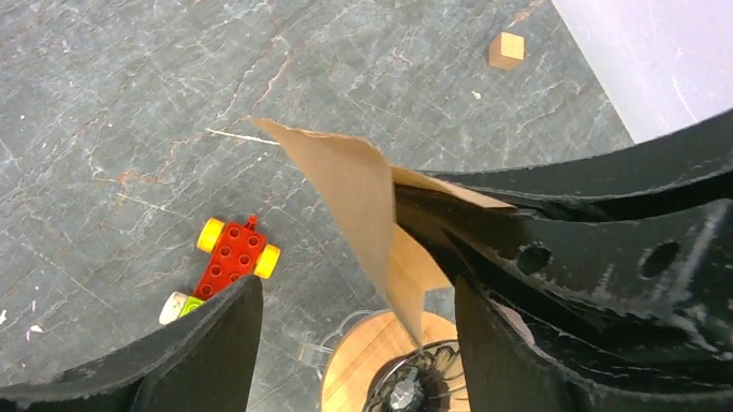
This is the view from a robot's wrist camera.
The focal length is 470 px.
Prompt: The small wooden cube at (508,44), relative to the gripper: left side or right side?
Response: right

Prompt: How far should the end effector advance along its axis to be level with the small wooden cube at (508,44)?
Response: 13.8 in

